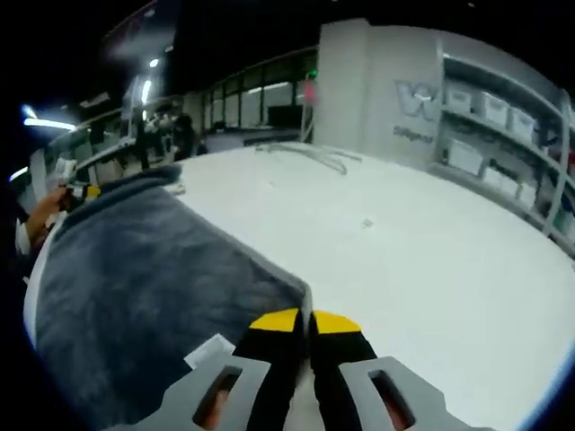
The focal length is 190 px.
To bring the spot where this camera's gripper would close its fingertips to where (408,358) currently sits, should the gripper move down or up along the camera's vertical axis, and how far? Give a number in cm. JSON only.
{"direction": "down", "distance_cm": 3.7}

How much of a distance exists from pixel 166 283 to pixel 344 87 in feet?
9.019

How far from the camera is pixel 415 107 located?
5.514 ft

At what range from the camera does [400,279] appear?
0.157m

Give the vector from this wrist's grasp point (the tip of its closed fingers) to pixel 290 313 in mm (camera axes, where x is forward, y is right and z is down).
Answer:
(-27, -16, -4)

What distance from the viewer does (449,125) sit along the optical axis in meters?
1.462

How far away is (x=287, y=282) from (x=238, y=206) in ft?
0.566

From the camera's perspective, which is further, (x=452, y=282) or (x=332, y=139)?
(x=332, y=139)

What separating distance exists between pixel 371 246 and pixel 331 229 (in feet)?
0.178

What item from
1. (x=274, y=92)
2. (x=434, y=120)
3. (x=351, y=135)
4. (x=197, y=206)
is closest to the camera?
(x=197, y=206)

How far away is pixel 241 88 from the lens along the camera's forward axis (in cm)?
401.0

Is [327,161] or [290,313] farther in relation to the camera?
[327,161]

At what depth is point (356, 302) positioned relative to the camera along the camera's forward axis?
13.8 cm

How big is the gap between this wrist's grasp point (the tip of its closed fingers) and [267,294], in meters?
0.036

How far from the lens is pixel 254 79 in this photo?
3640mm

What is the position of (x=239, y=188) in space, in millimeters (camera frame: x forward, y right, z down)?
(343, -114, -68)

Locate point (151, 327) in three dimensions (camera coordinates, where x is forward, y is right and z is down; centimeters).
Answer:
(9.0, -10.6, 7.4)

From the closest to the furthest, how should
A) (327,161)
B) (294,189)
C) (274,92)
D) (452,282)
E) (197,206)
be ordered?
(452,282) → (197,206) → (294,189) → (327,161) → (274,92)

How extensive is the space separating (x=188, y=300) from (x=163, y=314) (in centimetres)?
2.5

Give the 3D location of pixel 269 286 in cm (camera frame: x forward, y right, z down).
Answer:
(13.9, -2.3, 4.8)

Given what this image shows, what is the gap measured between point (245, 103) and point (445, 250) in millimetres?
5298

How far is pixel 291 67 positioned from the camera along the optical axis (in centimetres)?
296.3

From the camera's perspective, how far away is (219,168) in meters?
0.476

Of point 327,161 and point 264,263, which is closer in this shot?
point 264,263

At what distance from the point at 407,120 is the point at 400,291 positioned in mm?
2486

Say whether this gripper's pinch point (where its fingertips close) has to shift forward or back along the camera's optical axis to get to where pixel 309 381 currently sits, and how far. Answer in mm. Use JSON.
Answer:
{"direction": "back", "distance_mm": 48}

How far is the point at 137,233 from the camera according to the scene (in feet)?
0.608
